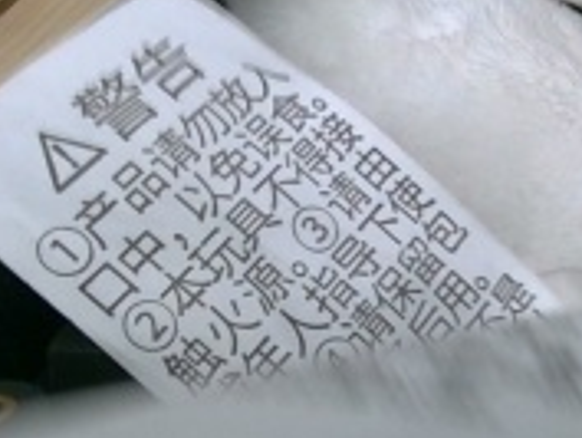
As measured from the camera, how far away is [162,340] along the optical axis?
0.07 metres

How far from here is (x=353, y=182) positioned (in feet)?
0.25

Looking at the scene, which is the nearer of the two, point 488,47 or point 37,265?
point 37,265

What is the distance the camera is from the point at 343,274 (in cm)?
7.6

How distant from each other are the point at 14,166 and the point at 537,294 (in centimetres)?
5.6

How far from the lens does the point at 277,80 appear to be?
0.08 m

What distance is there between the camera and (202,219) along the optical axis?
7.6cm

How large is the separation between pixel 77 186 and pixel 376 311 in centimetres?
3.3

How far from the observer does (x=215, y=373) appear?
7.6 cm

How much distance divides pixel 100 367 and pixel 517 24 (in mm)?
67

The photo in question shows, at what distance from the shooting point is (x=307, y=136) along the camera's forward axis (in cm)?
7.6

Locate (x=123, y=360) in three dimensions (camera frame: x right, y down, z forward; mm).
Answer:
(-17, 14, 74)

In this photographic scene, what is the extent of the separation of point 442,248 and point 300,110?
0.069ft

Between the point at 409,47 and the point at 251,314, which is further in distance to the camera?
the point at 409,47

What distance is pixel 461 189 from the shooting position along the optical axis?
0.265ft

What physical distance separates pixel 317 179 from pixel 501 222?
23 mm

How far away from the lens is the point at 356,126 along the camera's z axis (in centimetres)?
7.6

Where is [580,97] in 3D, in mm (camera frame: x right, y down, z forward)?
(44, -18, 103)

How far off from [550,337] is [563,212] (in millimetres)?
17

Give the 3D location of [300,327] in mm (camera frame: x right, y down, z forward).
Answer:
(1, 12, 76)

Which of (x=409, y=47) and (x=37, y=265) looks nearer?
(x=37, y=265)
